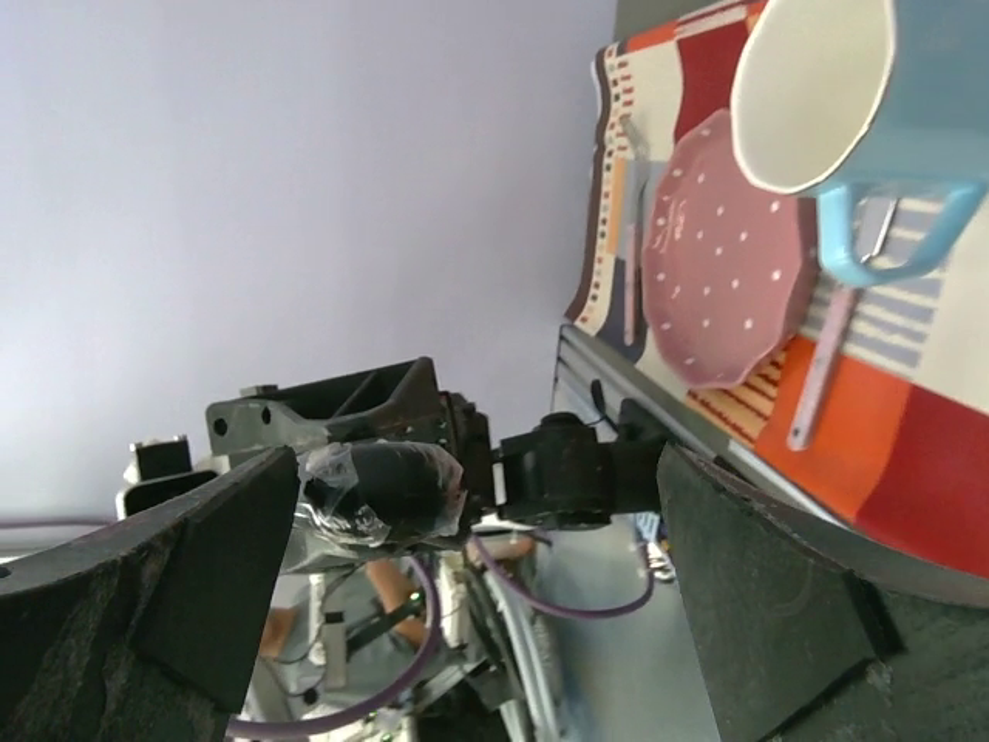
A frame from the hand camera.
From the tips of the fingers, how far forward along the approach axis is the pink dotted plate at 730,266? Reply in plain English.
That'd be 256mm.

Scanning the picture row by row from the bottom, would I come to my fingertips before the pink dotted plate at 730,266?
Yes.

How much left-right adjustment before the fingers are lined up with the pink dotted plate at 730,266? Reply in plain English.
Best guess: 173mm to the right.

